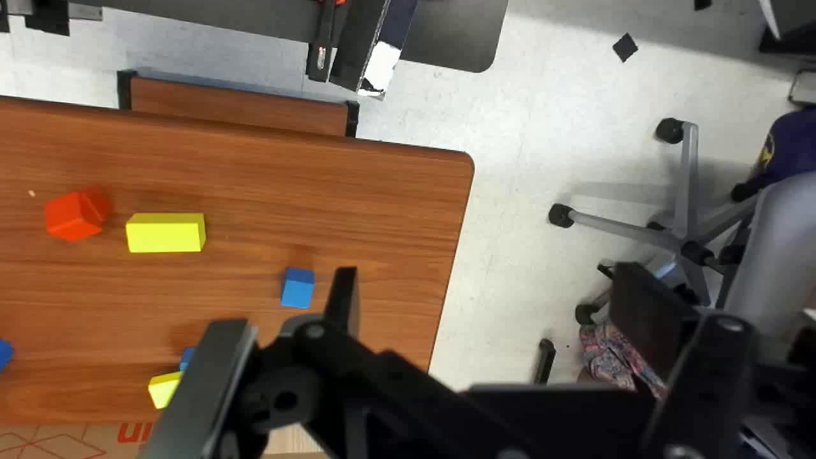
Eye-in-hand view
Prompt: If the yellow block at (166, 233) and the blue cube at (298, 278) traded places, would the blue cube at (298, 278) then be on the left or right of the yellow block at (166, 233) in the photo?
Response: left

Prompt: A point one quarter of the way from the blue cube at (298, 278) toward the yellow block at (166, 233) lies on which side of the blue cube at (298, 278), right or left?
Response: left

